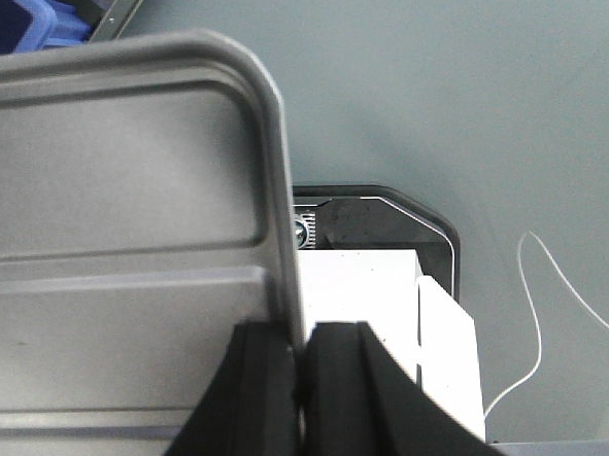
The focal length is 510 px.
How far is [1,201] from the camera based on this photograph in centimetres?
11.3

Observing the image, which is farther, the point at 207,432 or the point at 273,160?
the point at 273,160

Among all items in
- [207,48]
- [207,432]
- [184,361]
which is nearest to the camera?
[207,432]

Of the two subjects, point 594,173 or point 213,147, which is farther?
point 594,173

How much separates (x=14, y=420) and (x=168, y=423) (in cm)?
4.2

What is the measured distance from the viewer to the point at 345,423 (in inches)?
3.49

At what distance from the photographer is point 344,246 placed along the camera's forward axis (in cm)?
101.0

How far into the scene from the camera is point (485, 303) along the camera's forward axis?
113.9 centimetres

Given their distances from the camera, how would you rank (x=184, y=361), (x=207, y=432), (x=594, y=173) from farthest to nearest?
(x=594, y=173) > (x=184, y=361) > (x=207, y=432)

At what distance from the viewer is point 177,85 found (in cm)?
11.1

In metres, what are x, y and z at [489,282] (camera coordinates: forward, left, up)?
(1.076, -0.386, -0.114)

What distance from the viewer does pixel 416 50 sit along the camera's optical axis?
0.884m

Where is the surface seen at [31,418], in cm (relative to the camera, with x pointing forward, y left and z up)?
(14.0, 7.5, -5.2)

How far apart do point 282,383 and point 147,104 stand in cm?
6.7

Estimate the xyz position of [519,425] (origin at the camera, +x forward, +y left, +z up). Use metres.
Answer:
(1.318, -0.544, -0.501)

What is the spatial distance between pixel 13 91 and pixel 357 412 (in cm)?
10.1

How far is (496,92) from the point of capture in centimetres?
87.7

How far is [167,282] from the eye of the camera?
0.120 meters

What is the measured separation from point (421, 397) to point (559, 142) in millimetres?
978

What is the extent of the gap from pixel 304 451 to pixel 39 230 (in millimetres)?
77

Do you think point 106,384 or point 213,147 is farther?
point 106,384

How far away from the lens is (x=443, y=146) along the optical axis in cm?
93.1

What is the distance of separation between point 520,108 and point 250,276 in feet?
2.905
